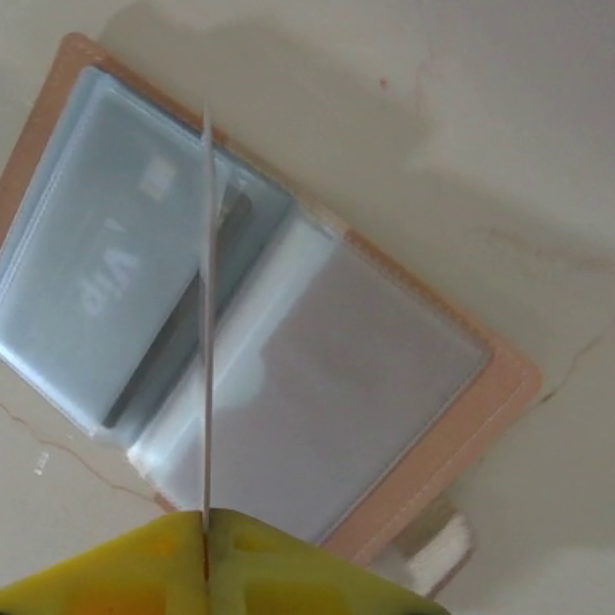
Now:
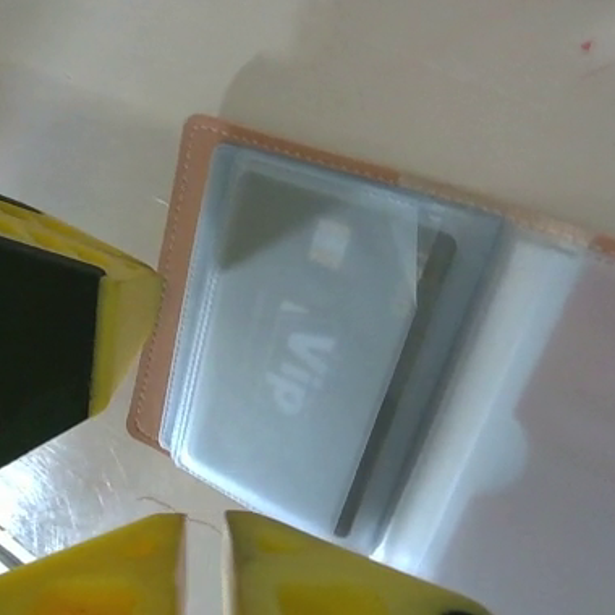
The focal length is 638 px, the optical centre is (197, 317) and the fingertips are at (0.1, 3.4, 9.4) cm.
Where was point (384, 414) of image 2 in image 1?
[164, 332]
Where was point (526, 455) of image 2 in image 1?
[262, 384]
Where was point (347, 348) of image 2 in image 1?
[149, 270]
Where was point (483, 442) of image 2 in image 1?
[234, 368]
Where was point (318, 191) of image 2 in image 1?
[158, 132]
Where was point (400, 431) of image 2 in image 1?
[175, 348]
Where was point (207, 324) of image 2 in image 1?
[39, 223]
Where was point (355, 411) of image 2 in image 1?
[142, 325]
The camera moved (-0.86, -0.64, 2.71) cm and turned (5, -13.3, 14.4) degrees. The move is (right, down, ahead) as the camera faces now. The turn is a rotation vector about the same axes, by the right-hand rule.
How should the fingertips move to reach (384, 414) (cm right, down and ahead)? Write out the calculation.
Match in image 1: (164, 332)
Lens distortion: small
Corrected for the turn = (164, 332) rotated by (-5, 13.3, -14.4) degrees = (324, 377)
Disparity in x = 324 - 384 = -60 px
Pixels from centre = 324 - 197 = 127 px
Depth = (focal length * move right - pixels from centre * move ahead) / disparity = (638 * (-0.86) - 127 * 2.71) / (-60) = (-548.68 - 344.17) / (-60) = -892.85 / (-60) = 14.9 cm
Right of the camera = (x - centre x) * depth / focal length = (384 - 197) * 14.9 / 638 = 4.4 cm
Down from the camera = (y - centre y) * depth / focal length = (414 - 317) * 14.9 / 638 = 2.3 cm
From the fingertips = (right, down, depth) - fingertips = (4.4, 2.3, 14.9) - (0.1, 3.4, 9.4) = (4.3, -1.1, 5.5) cm
Would the fingertips close on that exact spot? no
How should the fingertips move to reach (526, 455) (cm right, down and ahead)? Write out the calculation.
Match in image 1: (262, 384)
Lens distortion: small
Corrected for the turn = (262, 384) rotated by (-5, 13.3, -14.4) degrees = (442, 407)
Disparity in x = 442 - 526 = -84 px
Pixels from centre = 442 - 197 = 245 px
Depth = (focal length * move right - pixels from centre * move ahead) / disparity = (638 * (-0.86) - 245 * 2.71) / (-84) = (-548.68 - 663.95) / (-84) = -1212.63 / (-84) = 14.4 cm
Right of the camera = (x - centre x) * depth / focal length = (526 - 197) * 14.4 / 638 = 7.4 cm
Down from the camera = (y - centre y) * depth / focal length = (455 - 317) * 14.4 / 638 = 3.1 cm
From the fingertips = (right, down, depth) - fingertips = (7.4, 3.1, 14.4) - (0.1, 3.4, 9.4) = (7.3, -0.3, 5.0) cm
Would the fingertips close on that exact spot? no
